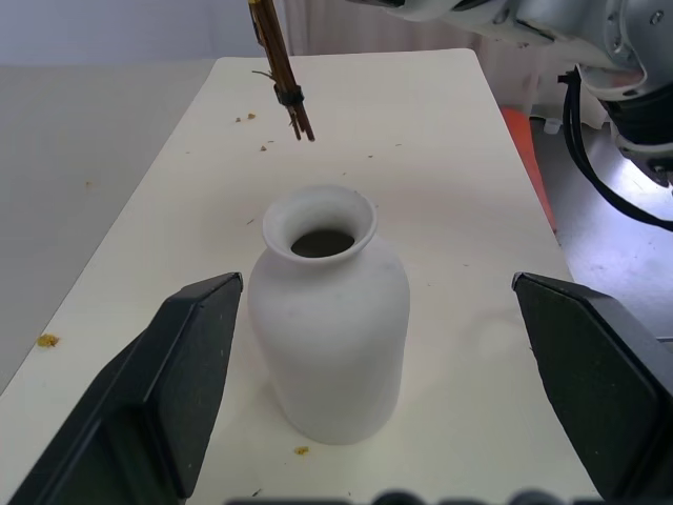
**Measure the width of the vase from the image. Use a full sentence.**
The width across the vase works out to 70 millimeters.

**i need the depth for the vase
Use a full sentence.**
The camera sees the vase at a depth of 166 millimeters.

